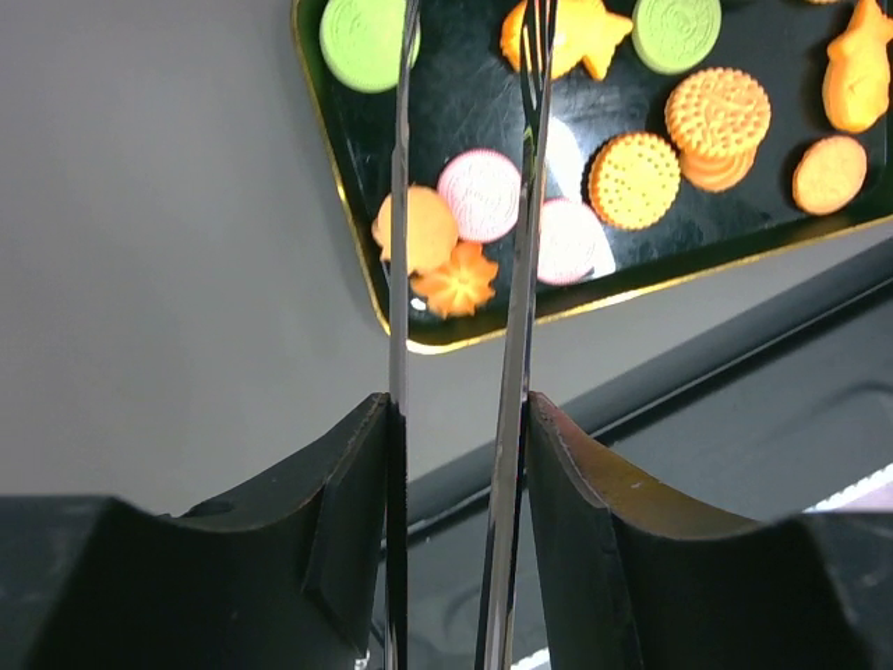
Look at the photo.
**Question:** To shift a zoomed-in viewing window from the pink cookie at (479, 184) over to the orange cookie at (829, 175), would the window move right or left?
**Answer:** Right

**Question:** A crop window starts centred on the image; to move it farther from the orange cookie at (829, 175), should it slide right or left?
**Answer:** Left

